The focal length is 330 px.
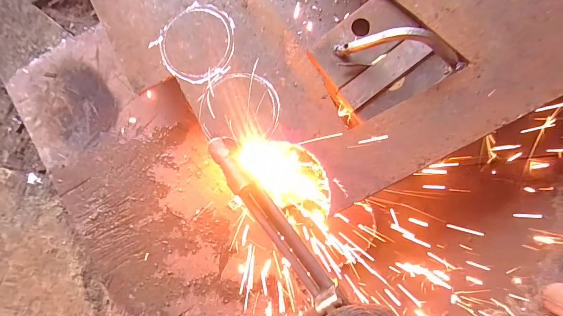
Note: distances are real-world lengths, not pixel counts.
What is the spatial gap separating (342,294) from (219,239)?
0.166 metres

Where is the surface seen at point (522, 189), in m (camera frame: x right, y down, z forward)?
(0.287, 0.038, 0.390)

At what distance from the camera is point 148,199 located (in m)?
0.430

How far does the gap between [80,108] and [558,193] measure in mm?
611

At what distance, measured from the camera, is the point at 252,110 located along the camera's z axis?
369mm

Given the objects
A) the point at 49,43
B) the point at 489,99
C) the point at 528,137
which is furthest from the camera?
the point at 49,43

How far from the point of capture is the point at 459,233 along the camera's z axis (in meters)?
0.396

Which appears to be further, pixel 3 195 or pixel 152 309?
pixel 3 195

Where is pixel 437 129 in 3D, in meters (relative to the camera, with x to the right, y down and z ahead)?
(0.162, -0.030, 0.341)

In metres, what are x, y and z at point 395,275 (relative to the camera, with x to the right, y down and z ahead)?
(0.137, 0.142, 0.395)

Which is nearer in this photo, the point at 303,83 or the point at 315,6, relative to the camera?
the point at 303,83

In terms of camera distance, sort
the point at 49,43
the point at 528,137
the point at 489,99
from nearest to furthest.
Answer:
the point at 489,99
the point at 528,137
the point at 49,43

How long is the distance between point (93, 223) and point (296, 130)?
0.296m

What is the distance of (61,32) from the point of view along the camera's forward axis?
465 millimetres

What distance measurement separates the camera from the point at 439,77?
35.8cm

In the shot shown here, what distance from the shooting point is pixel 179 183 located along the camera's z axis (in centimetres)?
43.1

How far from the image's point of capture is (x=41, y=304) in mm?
470

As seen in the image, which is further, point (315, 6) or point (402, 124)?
point (315, 6)

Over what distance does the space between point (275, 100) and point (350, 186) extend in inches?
4.94

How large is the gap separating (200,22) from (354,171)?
250 millimetres

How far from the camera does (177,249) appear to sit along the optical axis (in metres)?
0.421

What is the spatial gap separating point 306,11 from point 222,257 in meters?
0.338

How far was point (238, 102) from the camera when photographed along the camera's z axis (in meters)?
0.373
